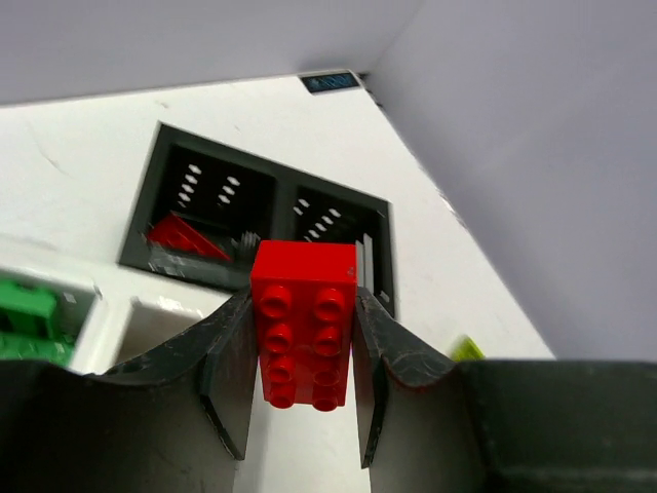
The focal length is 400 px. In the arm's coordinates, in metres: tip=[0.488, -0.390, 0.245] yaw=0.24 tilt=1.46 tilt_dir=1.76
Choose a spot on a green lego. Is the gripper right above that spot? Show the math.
Green lego: at (25, 320)
Going straight down, the gripper lands at: (306, 295)
Gap right in the picture ~ -0.105 m
Gap up in the picture ~ 0.016 m (measured parallel to the ground, though from here the point appears below the landing spot)
Picture right, in the arm's axes = (cos(yaw), sin(yaw)) = (cos(0.24), sin(0.24)) = (0.971, 0.238)
Picture up, in the arm's axes = (-sin(yaw), cos(yaw)) = (-0.238, 0.971)
Move = gap right * picture right + gap up * picture up = -0.105 * (0.971, 0.238) + 0.016 * (-0.238, 0.971) = (-0.106, -0.009) m
Goal = tip + move = (0.488, -0.390) + (-0.106, -0.009) = (0.382, -0.399) m
Length of the move = sqrt((-0.106)**2 + (-0.009)**2) = 0.106 m
Lined up (within 0.02 m)? 0.106 >= 0.02, so no
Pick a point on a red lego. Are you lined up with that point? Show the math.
Red lego: at (303, 318)
Going straight down, the gripper lands at: (306, 295)
Gap right in the picture ~ -0.007 m
Gap up in the picture ~ -0.015 m
Picture right, in the arm's axes = (cos(yaw), sin(yaw)) = (cos(0.24), sin(0.24)) = (0.971, 0.238)
Picture up, in the arm's axes = (-sin(yaw), cos(yaw)) = (-0.238, 0.971)
Move = gap right * picture right + gap up * picture up = -0.007 * (0.971, 0.238) + (-0.015) * (-0.238, 0.971) = (-0.003, -0.016) m
Goal = tip + move = (0.488, -0.390) + (-0.003, -0.016) = (0.485, -0.406) m
Length of the move = sqrt((-0.003)**2 + (-0.016)**2) = 0.016 m
Lined up (within 0.02 m)? 0.016 < 0.02, so yes
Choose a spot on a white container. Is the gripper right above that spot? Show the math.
White container: at (115, 320)
Going straight down, the gripper lands at: (306, 295)
Gap right in the picture ~ -0.062 m
Gap up in the picture ~ 0.013 m (measured parallel to the ground, though from here the point appears below the landing spot)
Picture right, in the arm's axes = (cos(yaw), sin(yaw)) = (cos(0.24), sin(0.24)) = (0.971, 0.238)
Picture up, in the arm's axes = (-sin(yaw), cos(yaw)) = (-0.238, 0.971)
Move = gap right * picture right + gap up * picture up = -0.062 * (0.971, 0.238) + 0.013 * (-0.238, 0.971) = (-0.063, -0.002) m
Goal = tip + move = (0.488, -0.390) + (-0.063, -0.002) = (0.425, -0.392) m
Length of the move = sqrt((-0.063)**2 + (-0.002)**2) = 0.063 m
Lined up (within 0.02 m)? 0.063 >= 0.02, so no
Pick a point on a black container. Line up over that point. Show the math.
Black container: at (275, 185)
Going straight down, the gripper lands at: (306, 295)
Gap right in the picture ~ 0.016 m (measured parallel to the ground, though from here the point appears left of the landing spot)
Gap up in the picture ~ 0.132 m
Picture right, in the arm's axes = (cos(yaw), sin(yaw)) = (cos(0.24), sin(0.24)) = (0.971, 0.238)
Picture up, in the arm's axes = (-sin(yaw), cos(yaw)) = (-0.238, 0.971)
Move = gap right * picture right + gap up * picture up = 0.016 * (0.971, 0.238) + 0.132 * (-0.238, 0.971) = (-0.016, 0.132) m
Goal = tip + move = (0.488, -0.390) + (-0.016, 0.132) = (0.472, -0.258) m
Length of the move = sqrt((-0.016)**2 + 0.132**2) = 0.133 m
Lined up before moving (within 0.02 m)? 0.133 >= 0.02, so no
